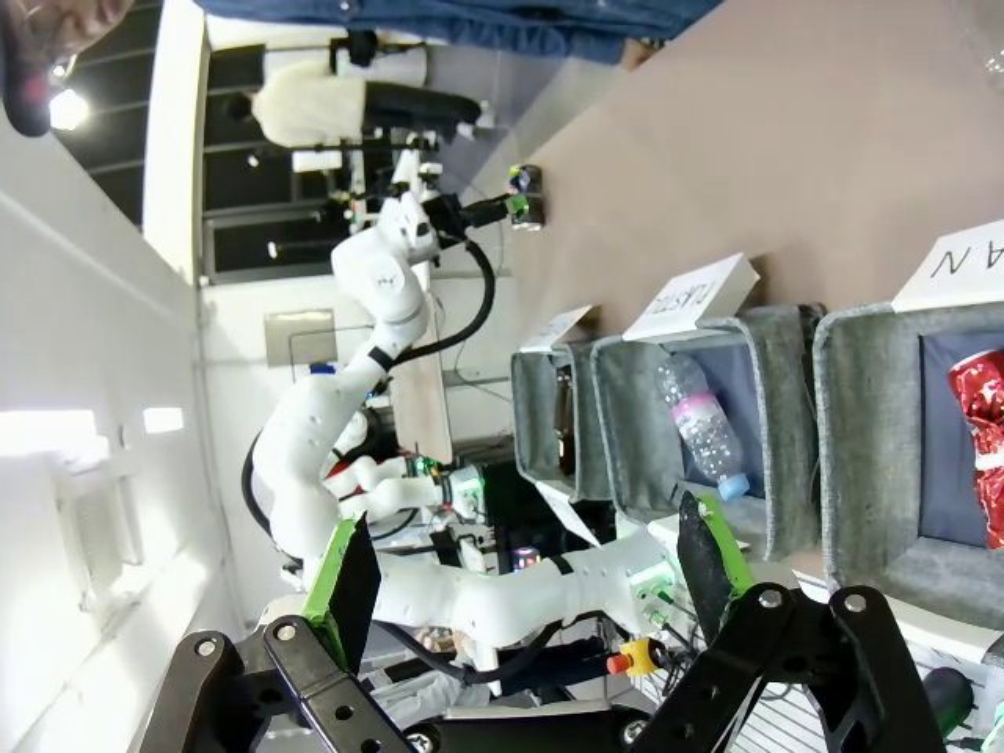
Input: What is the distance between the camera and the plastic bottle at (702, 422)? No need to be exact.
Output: 0.57 meters.
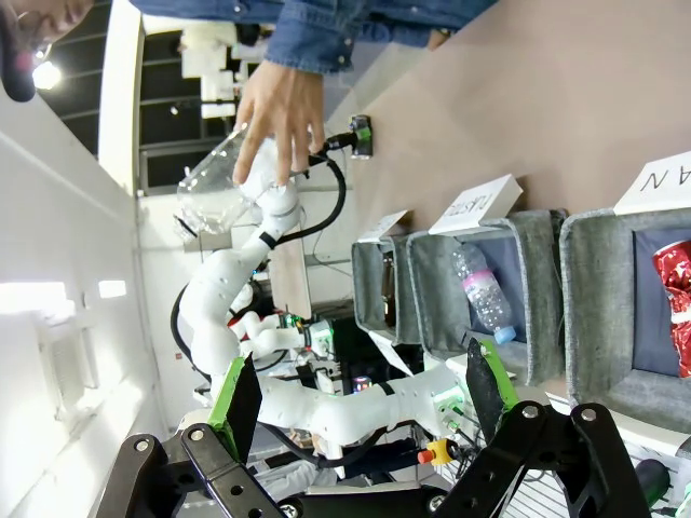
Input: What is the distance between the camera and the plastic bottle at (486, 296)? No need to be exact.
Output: 0.57 meters.
